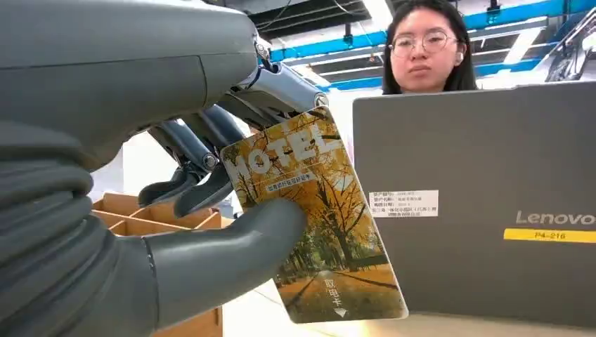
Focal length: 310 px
The estimated depth of the point at (166, 164) from the camera is 66.7 centimetres.
